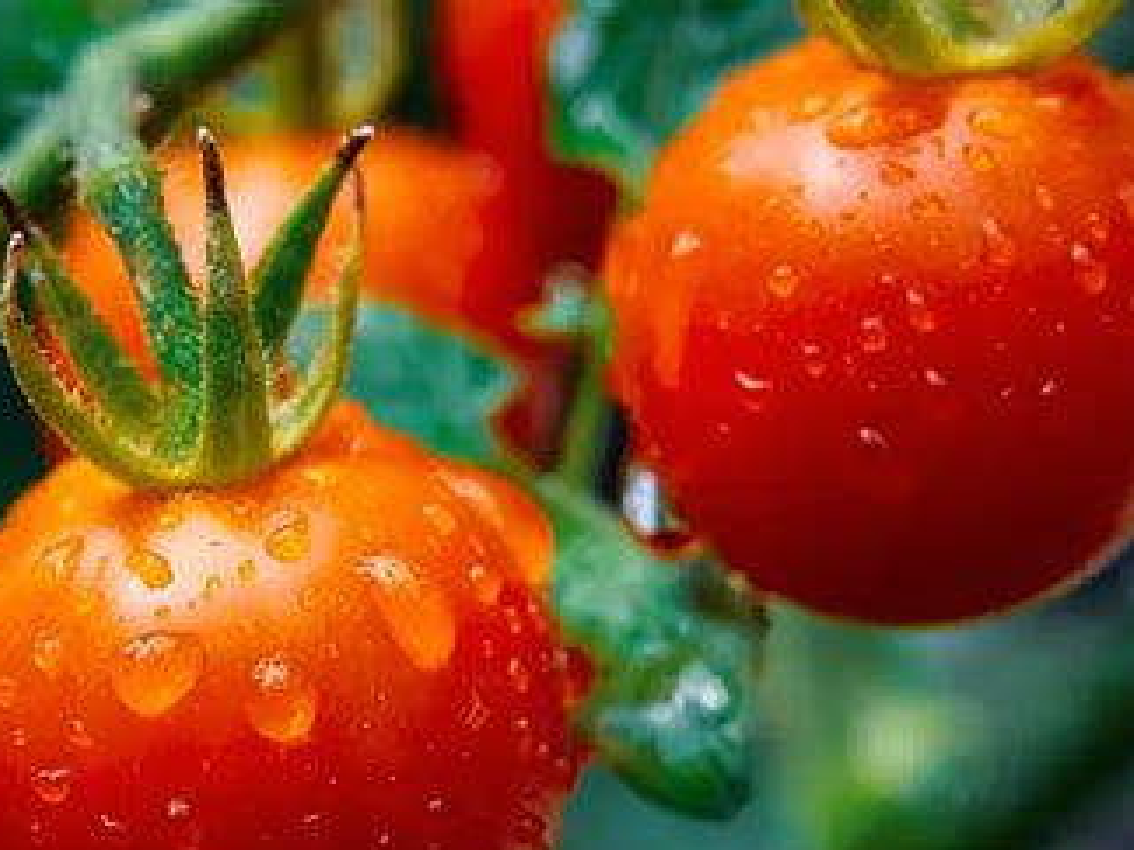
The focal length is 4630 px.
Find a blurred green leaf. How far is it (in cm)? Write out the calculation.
Pixel: (596, 585)
Endpoints: (379, 309), (747, 795)
Apparent size = √((747 - 379)² + (795 - 309)²) = 610 px
True size ≈ 3.2 cm
Depth = focal length · true size / apparent size = 4630 · 3.2 / 610 = 24.3 cm
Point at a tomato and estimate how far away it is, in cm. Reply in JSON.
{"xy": [257, 736], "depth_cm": 21.0}
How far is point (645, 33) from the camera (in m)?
0.272
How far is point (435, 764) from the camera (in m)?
0.213
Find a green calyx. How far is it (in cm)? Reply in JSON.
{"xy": [183, 323], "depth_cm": 21.5}
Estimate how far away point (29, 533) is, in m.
0.219
